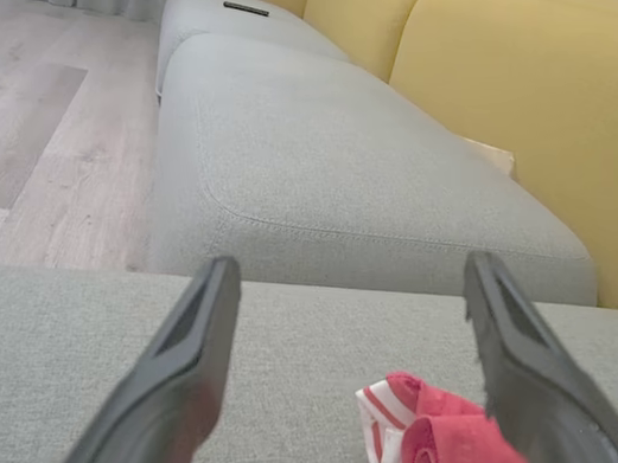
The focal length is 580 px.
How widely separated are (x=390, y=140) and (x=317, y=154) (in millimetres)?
185

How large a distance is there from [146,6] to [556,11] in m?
3.014

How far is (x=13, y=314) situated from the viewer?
0.341 metres

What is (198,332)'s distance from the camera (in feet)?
0.288

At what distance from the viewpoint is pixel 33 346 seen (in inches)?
12.42

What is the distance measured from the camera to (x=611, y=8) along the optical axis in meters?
0.933

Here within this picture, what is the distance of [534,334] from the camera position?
0.277 ft

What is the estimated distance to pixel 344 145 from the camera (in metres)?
0.813

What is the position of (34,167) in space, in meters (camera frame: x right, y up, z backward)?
(-0.634, 0.150, -1.380)

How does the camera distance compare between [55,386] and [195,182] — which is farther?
[195,182]

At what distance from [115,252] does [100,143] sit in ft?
1.965

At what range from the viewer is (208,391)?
3.32 inches

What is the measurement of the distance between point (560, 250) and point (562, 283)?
0.045m

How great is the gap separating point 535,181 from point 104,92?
1.587m

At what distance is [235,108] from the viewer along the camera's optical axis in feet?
2.933

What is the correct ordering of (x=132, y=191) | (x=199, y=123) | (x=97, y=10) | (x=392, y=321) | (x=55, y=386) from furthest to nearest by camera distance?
(x=97, y=10)
(x=132, y=191)
(x=199, y=123)
(x=392, y=321)
(x=55, y=386)

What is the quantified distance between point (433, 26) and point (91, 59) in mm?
1537

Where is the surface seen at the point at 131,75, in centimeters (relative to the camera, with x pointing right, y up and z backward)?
(-70.7, 62.7, -235.0)

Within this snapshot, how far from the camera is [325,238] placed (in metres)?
0.638

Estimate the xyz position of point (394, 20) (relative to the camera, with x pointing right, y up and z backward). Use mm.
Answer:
(252, 623, -1684)

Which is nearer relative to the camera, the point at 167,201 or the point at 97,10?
the point at 167,201

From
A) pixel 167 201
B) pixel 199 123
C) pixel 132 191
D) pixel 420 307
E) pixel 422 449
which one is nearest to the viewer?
pixel 422 449

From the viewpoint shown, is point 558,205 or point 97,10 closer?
point 558,205
